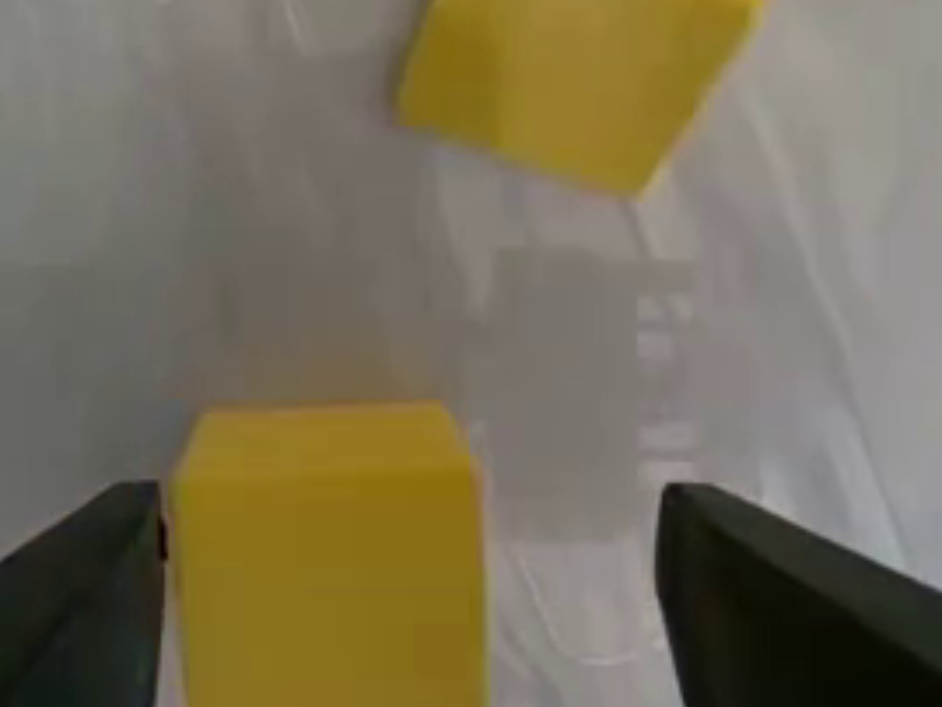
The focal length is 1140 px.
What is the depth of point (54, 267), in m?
0.132
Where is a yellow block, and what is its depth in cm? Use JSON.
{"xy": [327, 579], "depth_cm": 10.5}
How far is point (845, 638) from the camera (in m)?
0.075
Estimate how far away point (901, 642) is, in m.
0.071
